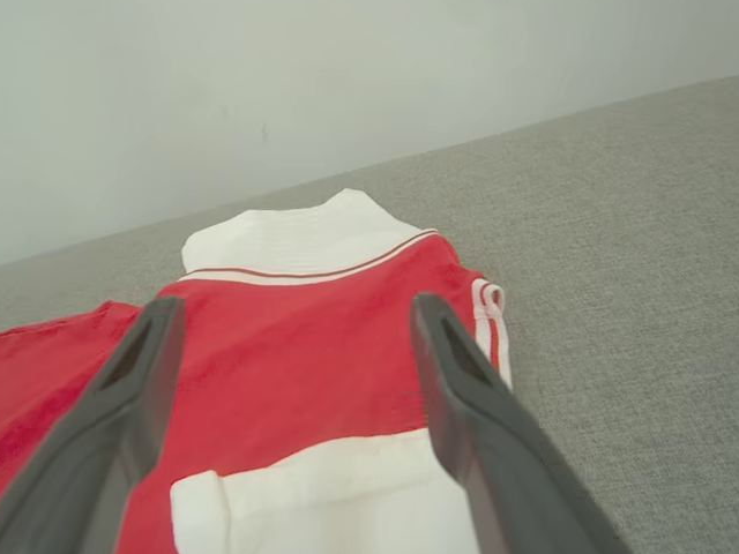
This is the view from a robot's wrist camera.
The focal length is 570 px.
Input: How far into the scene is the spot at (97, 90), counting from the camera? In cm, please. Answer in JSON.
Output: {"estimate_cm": 53.1}
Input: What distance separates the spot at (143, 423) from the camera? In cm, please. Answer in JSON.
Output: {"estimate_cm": 8.1}
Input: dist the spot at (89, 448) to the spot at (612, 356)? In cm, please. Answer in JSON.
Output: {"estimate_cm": 20.2}
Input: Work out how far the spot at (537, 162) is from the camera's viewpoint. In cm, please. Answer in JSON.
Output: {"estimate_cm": 36.4}
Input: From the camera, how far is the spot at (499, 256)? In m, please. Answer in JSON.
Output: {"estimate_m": 0.289}
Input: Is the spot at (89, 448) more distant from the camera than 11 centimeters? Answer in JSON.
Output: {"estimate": false}
